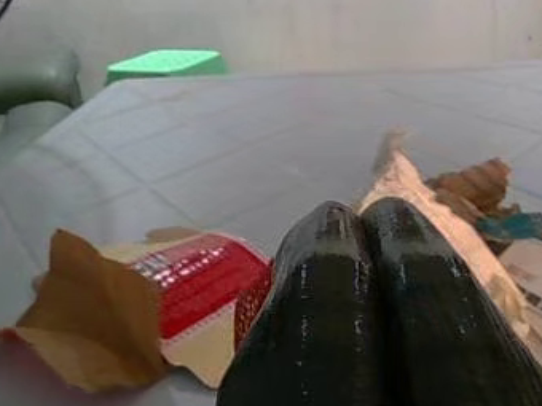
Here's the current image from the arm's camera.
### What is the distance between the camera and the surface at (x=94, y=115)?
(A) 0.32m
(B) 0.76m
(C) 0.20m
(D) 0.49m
B

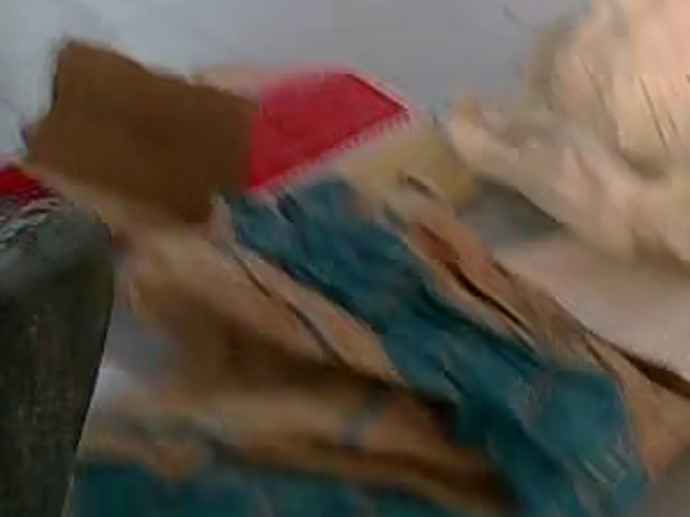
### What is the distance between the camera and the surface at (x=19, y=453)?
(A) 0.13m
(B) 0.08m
B

